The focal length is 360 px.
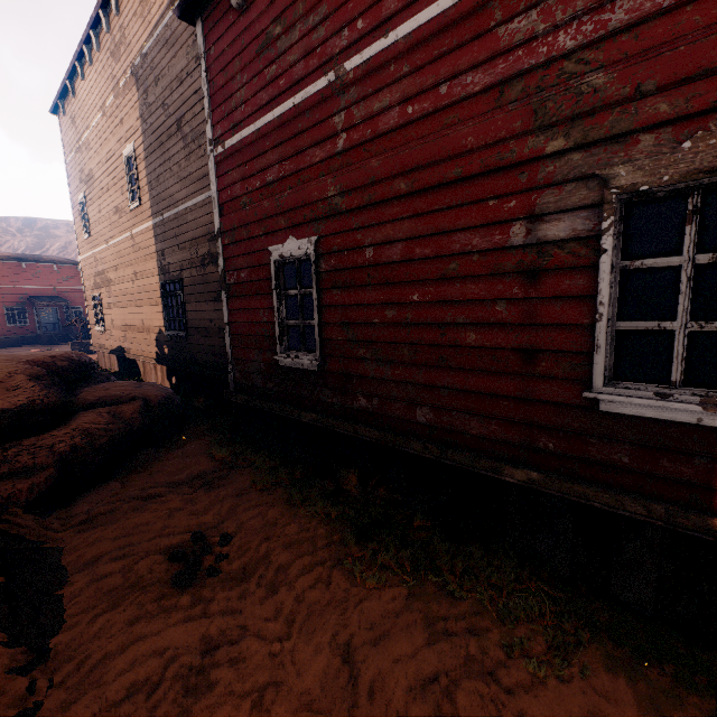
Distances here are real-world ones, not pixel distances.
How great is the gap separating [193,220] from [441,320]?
754 cm

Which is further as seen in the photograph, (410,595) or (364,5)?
(364,5)

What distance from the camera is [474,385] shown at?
3.38 m

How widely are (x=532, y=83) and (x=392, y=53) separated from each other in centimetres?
151

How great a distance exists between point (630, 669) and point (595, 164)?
346 cm

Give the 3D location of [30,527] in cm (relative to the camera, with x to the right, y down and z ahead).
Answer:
(-360, 185, 394)

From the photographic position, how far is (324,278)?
4543mm

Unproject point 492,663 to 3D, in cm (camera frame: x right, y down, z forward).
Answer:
(93, 213, 250)

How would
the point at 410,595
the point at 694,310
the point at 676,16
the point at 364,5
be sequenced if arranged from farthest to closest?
the point at 694,310, the point at 364,5, the point at 410,595, the point at 676,16

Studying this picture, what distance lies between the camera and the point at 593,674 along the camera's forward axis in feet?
7.80

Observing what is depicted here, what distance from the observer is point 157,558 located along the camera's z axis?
3678mm

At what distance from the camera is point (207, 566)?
354 cm

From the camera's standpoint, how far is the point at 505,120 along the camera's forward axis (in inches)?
114

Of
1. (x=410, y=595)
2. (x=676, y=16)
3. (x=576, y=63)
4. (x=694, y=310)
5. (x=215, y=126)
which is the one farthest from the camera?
(x=694, y=310)

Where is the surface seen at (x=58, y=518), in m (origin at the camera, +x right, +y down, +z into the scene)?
(-3.70, 1.97, 4.43)

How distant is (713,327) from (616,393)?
2.22 feet

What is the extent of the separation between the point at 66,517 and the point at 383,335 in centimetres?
453

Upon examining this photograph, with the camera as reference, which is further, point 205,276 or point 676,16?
point 205,276

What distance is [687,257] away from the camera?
2.33m

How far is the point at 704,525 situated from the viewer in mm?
2340

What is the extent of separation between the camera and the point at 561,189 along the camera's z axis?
2.71 metres

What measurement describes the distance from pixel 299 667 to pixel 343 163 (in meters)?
4.67

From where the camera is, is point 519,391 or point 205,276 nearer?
point 519,391
